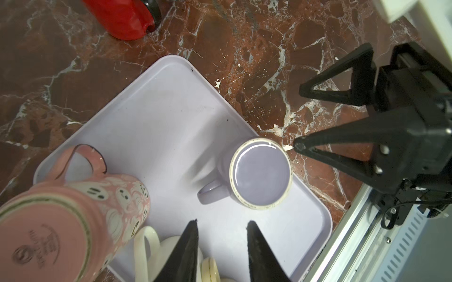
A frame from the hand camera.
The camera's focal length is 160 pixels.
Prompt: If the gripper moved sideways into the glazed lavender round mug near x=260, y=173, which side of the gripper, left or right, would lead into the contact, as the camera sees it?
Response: Right

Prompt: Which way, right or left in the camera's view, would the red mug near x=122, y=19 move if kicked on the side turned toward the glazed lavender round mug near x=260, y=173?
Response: Left

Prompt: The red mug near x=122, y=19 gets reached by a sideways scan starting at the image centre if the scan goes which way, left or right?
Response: Left

